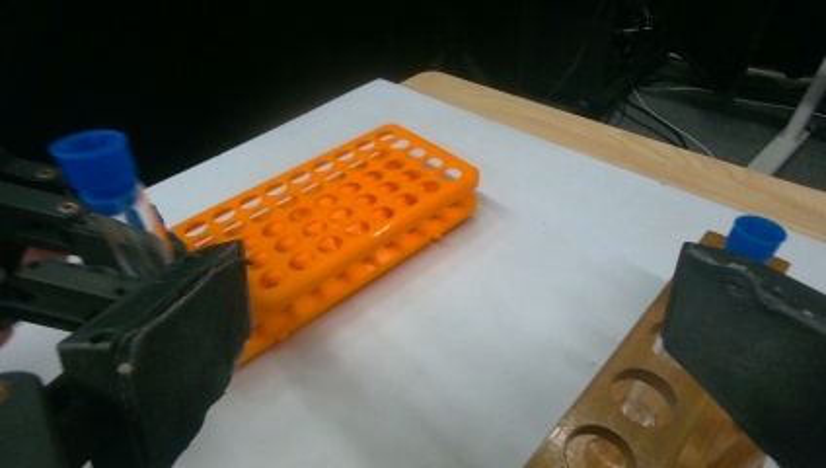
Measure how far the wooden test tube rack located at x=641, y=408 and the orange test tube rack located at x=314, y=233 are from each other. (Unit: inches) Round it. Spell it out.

nine inches

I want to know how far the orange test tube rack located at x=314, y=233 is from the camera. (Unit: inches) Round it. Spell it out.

twelve inches

